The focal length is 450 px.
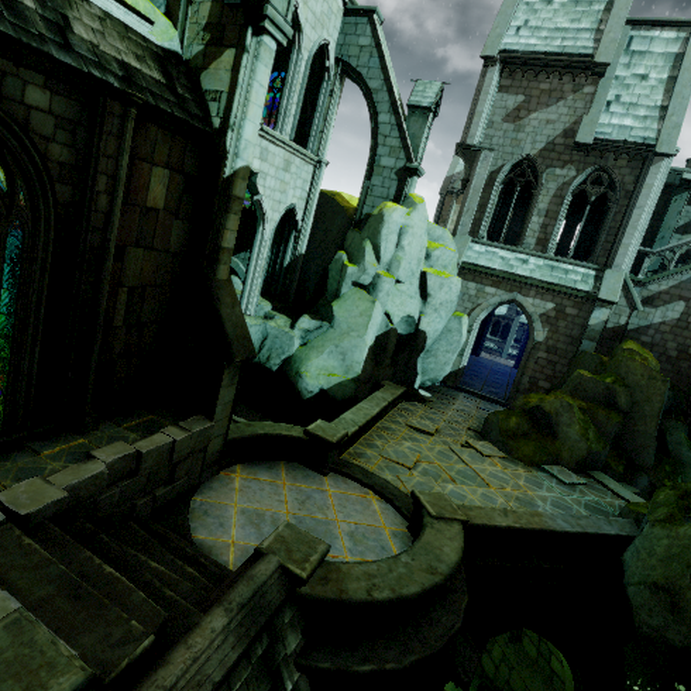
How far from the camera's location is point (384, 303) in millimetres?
18611

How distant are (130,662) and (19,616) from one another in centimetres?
140

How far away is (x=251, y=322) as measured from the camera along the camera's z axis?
1895cm

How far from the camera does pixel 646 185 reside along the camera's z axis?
2048cm

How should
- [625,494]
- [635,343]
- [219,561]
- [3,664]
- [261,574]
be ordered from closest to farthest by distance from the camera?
[3,664] → [261,574] → [219,561] → [625,494] → [635,343]

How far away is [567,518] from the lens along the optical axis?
11878mm

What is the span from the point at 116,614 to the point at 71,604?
501 mm

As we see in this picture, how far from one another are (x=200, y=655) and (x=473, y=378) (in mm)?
23370

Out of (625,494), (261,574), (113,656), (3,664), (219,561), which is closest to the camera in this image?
(3,664)

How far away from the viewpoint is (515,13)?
72.8 feet

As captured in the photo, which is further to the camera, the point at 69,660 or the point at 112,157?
the point at 112,157

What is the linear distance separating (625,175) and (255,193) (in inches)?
646

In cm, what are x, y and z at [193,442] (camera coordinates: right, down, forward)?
(-308, 194, 895)

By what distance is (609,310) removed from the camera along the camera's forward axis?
20.9m

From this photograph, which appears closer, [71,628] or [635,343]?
[71,628]

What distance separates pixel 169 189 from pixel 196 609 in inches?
274

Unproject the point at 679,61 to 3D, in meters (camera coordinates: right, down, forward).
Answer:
(14.77, -12.73, 21.05)

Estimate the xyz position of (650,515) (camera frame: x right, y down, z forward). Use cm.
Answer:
(681, 380, 1101)

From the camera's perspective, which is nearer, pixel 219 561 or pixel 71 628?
pixel 71 628

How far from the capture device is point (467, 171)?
912 inches

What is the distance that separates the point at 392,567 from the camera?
792 cm

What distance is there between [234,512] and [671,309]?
21.5m

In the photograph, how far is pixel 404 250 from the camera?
18.7m
